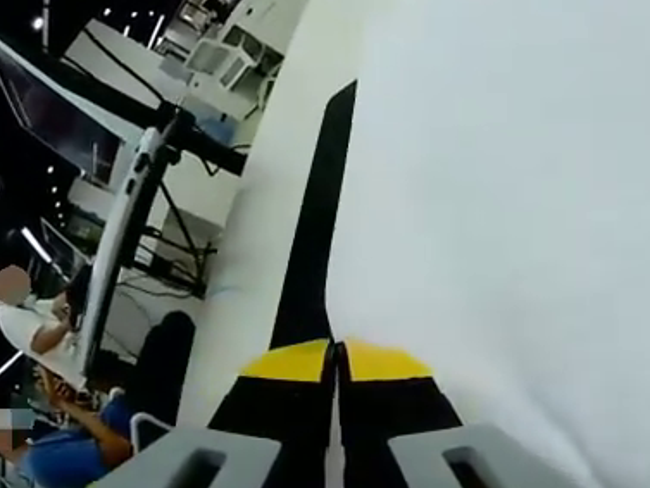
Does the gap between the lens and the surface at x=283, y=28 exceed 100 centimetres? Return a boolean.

true

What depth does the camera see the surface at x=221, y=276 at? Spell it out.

thirty-nine centimetres

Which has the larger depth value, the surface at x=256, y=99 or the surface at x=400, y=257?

the surface at x=256, y=99

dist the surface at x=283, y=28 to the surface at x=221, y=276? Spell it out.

two hundred fifty-two centimetres

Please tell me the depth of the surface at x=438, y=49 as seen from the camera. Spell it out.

twenty-one centimetres

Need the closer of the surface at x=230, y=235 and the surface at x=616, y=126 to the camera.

the surface at x=616, y=126

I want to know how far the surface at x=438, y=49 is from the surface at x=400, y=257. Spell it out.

fourteen centimetres

